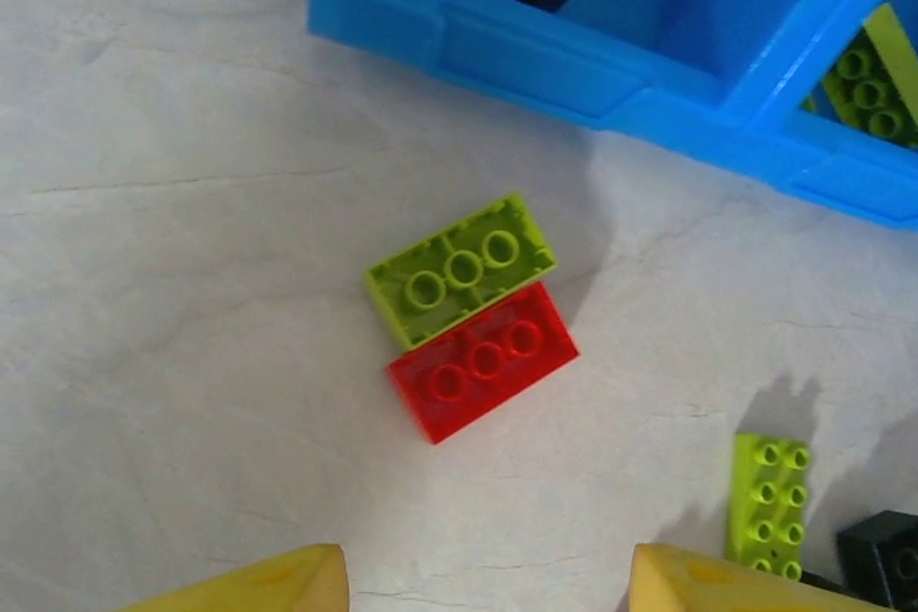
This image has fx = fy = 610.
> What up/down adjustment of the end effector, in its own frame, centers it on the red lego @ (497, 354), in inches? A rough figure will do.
1 down
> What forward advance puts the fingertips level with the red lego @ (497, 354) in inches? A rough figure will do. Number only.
5
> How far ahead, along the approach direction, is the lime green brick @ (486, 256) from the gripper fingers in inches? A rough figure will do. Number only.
6
